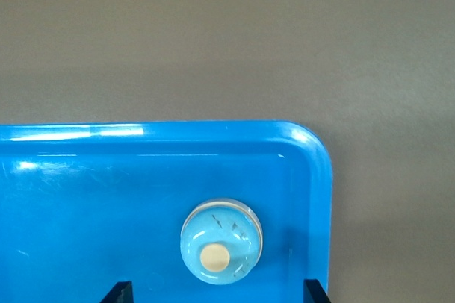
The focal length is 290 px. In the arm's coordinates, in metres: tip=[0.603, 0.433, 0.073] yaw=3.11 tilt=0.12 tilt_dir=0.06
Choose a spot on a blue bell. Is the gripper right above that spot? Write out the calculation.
Blue bell: pixel (221, 240)
Going straight down, the gripper lands at: (225, 264)
Gap right in the picture ~ -0.003 m
Gap up in the picture ~ 0.015 m
Picture right, in the arm's axes = (cos(yaw), sin(yaw)) = (cos(3.11), sin(3.11)) = (-1.000, 0.032)
Picture up, in the arm's axes = (-sin(yaw), cos(yaw)) = (-0.032, -1.000)
Move = gap right * picture right + gap up * picture up = -0.003 * (-1.000, 0.032) + 0.015 * (-0.032, -1.000) = (0.003, -0.015) m
Goal = tip + move = (0.603, 0.433) + (0.003, -0.015) = (0.606, 0.418) m
Length of the move = sqrt(0.003**2 + (-0.015)**2) = 0.015 m
Lined up (within 0.02 m)? 0.015 < 0.02, so yes
